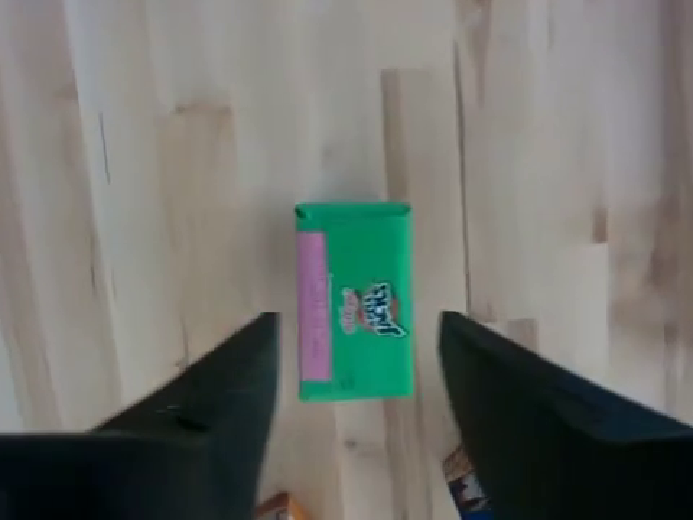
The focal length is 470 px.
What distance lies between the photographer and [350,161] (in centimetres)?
27.9

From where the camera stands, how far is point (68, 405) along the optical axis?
29.3 cm

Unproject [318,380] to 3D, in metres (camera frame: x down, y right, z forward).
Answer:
(0.043, -0.010, 0.171)

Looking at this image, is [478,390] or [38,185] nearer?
[478,390]

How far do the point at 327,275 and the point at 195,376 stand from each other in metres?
0.09

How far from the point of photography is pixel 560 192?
11.23 inches

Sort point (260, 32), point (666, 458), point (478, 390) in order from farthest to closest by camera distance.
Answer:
point (260, 32) → point (478, 390) → point (666, 458)

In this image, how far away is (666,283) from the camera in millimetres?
294

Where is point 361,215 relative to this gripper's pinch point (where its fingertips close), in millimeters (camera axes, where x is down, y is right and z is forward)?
(-33, -1, 54)

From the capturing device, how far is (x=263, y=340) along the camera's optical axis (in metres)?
0.09

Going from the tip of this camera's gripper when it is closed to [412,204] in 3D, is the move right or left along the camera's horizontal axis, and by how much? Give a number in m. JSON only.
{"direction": "right", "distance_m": 0.032}

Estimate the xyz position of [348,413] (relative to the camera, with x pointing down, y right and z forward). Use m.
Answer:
(0.097, 0.001, 0.298)

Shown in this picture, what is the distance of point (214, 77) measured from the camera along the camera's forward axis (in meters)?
0.27

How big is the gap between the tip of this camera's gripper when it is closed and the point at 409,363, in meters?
0.07

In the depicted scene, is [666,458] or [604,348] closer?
[666,458]

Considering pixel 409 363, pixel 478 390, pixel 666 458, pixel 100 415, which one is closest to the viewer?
pixel 666 458

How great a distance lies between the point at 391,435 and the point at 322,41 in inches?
9.57

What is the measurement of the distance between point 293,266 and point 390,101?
0.11 metres

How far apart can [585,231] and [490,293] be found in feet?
0.22

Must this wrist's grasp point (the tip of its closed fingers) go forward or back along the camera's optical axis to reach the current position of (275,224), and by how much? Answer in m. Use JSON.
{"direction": "forward", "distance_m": 0.173}

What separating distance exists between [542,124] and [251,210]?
0.584 feet

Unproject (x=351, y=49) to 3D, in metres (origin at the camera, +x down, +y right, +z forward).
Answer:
(-0.121, 0.003, 0.271)

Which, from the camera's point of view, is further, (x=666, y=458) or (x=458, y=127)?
(x=458, y=127)

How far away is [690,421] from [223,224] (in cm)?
31.9

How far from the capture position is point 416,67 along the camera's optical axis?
273mm

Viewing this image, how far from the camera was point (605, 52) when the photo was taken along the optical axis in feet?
0.90

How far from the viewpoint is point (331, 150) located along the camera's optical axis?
0.911 feet
